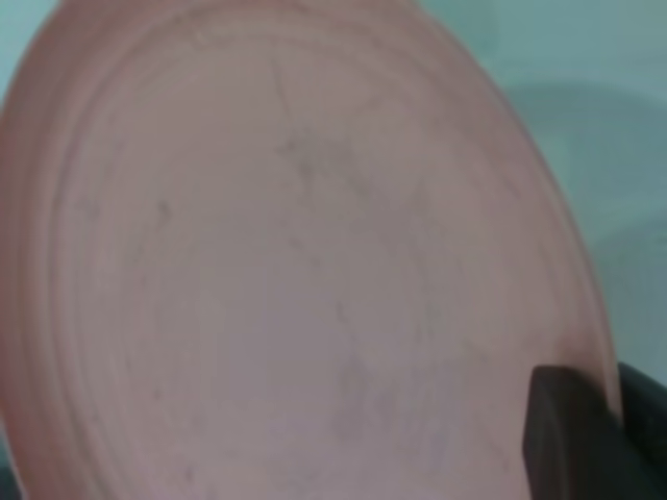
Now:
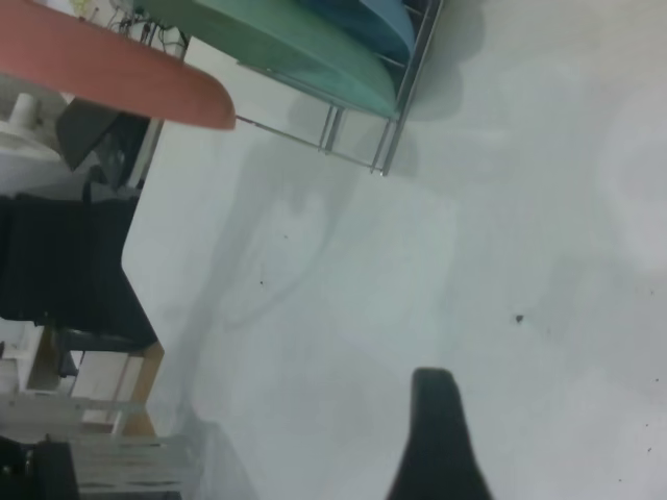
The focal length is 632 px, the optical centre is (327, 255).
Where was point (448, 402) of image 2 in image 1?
on the gripper
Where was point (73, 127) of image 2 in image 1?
out of view
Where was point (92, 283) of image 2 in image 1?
out of view
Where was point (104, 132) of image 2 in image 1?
out of view
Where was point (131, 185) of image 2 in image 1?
out of view
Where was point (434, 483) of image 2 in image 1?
on the gripper
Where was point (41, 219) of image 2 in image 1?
out of view
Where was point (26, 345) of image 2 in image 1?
out of view
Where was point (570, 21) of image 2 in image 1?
out of view
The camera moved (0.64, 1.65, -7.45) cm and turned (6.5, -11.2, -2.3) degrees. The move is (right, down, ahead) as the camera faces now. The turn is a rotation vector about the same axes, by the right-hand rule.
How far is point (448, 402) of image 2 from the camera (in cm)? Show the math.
Match in image 1: it moves with the camera, so can't triangulate
Estimated depth ≈ 10.8 cm
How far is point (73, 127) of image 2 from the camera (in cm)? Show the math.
Match in image 1: out of view, so can't triangulate
Estimated depth ≈ 152.7 cm
